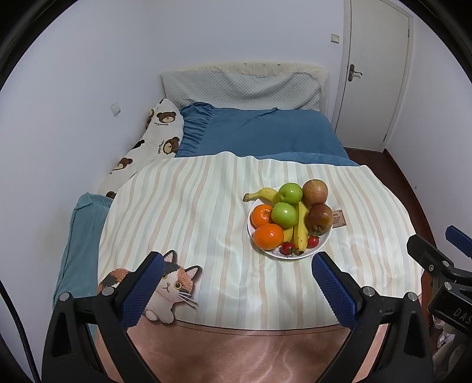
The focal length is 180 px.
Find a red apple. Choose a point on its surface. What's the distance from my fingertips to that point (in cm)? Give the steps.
Where the fingertips would meet: at (236, 246), depth ≈ 13.1 cm
Red apple: at (315, 191), depth ≈ 37.3 cm
Ahead = object depth - fingertip depth = 37.3 - 13.1 = 24.2 cm
Right of the fingertips ≈ 17.2 cm
Down from the fingertips ≈ -5.1 cm
Straight-line distance = √(ahead² + right² + down²) = √(24.2² + 17.2² + (-5.1)²) = 30.1 cm
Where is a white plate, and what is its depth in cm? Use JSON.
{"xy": [323, 239], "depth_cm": 35.2}
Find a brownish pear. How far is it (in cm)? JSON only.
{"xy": [319, 218], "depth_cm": 34.6}
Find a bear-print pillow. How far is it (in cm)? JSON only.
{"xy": [159, 132], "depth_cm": 115.9}
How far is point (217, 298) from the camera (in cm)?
30.2
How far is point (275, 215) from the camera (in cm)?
36.4
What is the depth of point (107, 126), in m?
0.838
